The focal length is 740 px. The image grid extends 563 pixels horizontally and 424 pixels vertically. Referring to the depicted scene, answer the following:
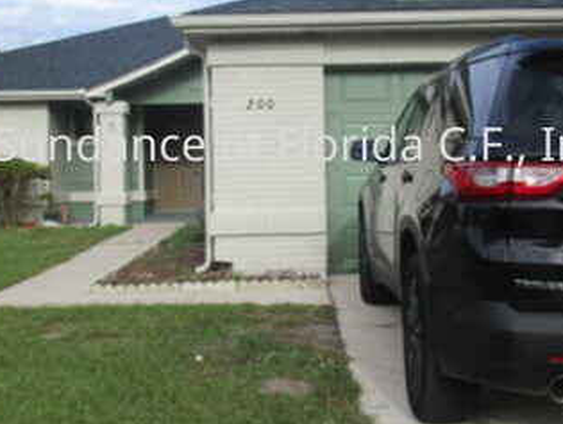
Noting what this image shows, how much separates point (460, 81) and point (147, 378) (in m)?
2.48

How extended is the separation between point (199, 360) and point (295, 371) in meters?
0.65

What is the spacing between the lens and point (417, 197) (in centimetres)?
380

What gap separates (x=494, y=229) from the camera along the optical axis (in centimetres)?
280

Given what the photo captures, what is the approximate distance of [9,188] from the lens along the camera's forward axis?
47.6 ft

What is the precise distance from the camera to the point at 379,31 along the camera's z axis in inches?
295

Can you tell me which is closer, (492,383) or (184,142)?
(492,383)

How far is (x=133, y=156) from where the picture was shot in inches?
593

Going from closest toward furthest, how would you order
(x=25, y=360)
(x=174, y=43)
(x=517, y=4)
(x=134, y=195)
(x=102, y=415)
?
(x=102, y=415)
(x=25, y=360)
(x=517, y=4)
(x=134, y=195)
(x=174, y=43)

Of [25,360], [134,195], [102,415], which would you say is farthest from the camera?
[134,195]

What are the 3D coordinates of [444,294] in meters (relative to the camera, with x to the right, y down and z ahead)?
(0.68, 0.34, 3.14)

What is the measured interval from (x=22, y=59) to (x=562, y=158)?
1624 centimetres

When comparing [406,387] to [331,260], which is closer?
[406,387]

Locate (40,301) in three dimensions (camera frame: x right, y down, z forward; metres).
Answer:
(-2.24, 0.81, 7.08)

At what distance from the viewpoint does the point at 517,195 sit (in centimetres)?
275

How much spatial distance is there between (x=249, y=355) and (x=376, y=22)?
12.8 ft

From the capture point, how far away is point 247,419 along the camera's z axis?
381 centimetres

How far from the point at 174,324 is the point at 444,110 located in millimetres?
2982

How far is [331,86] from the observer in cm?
777

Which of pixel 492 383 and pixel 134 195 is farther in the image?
pixel 134 195

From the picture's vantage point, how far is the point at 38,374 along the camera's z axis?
464cm

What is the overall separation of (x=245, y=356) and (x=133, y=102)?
35.0 ft

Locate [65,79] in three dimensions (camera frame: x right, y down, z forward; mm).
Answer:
(-4587, -2818, 15684)
